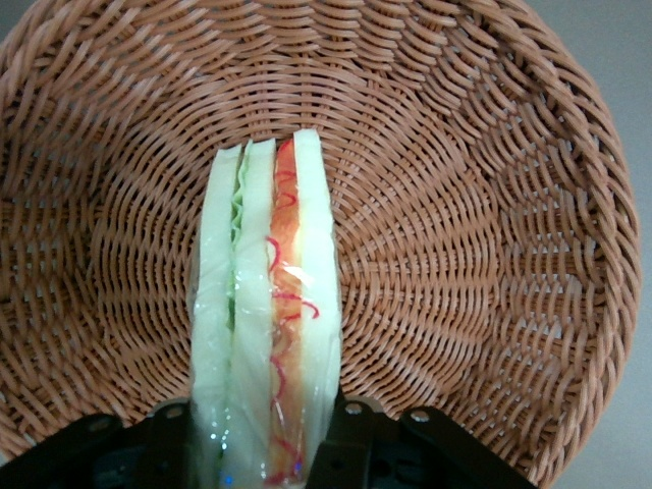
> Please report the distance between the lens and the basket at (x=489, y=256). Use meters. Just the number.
0.203
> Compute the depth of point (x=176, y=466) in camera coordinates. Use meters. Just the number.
0.089
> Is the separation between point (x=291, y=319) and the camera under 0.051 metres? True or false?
False.
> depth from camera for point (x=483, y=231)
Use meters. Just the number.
0.202
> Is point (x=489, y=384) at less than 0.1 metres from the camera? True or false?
False.
